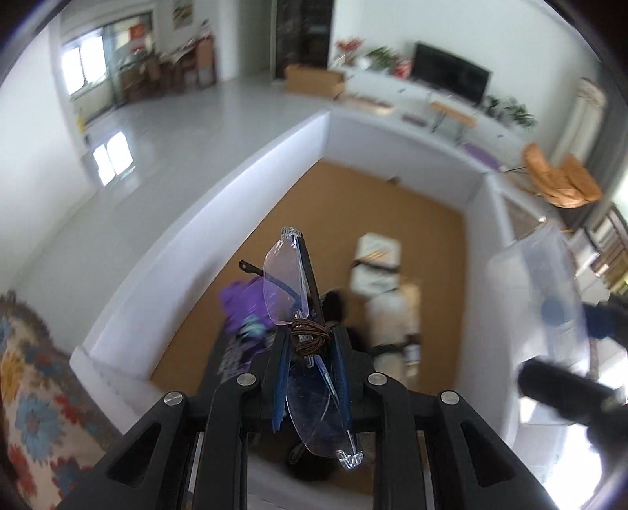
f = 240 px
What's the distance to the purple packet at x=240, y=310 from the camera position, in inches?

7.6

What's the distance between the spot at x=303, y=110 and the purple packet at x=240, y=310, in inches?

94.6

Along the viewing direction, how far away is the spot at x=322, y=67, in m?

2.162

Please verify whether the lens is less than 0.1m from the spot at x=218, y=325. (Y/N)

N

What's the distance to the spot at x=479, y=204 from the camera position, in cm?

33.5

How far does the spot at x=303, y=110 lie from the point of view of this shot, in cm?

197.9

